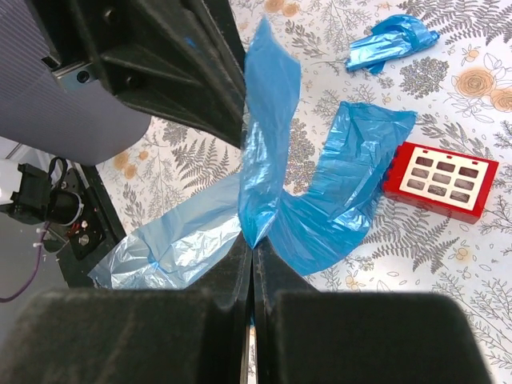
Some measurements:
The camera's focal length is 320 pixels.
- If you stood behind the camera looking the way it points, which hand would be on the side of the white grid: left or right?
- right
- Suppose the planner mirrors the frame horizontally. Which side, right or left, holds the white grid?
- left
